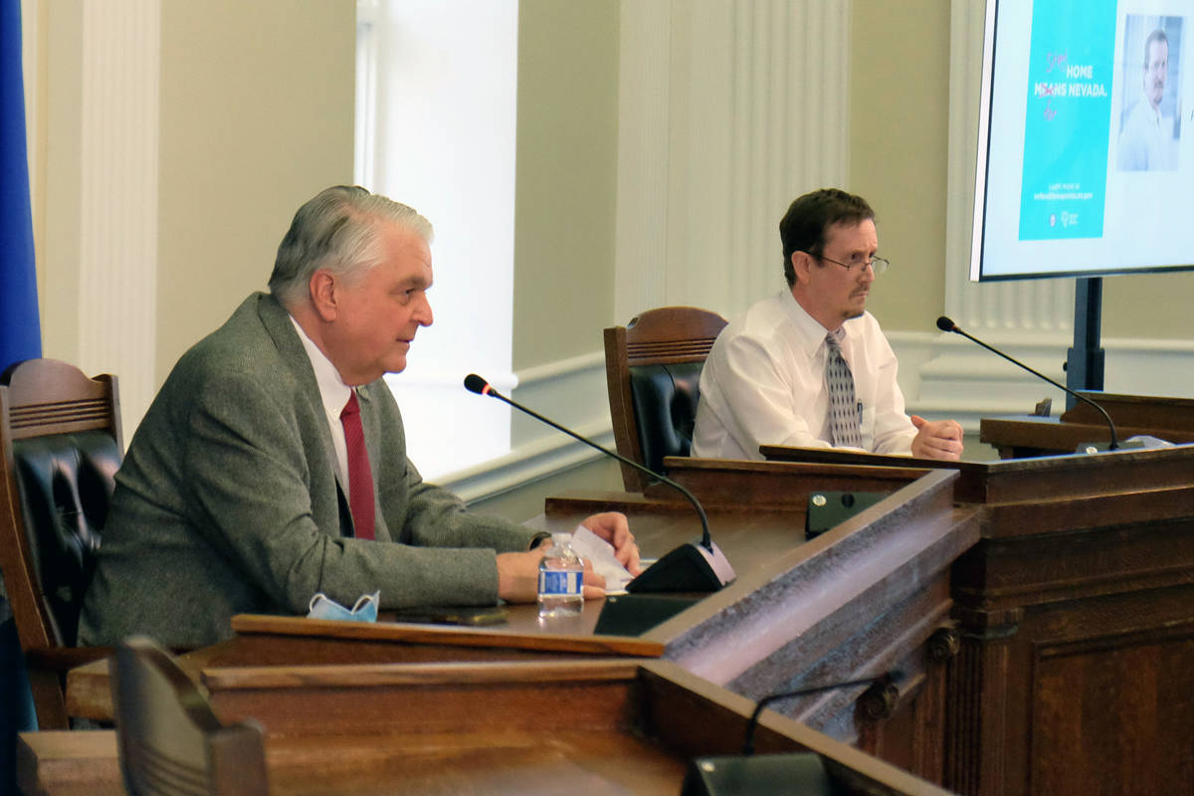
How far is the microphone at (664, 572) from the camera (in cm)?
388.8
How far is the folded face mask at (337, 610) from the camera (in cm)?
367.3
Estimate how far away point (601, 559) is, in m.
4.034
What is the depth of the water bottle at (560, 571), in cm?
388.4
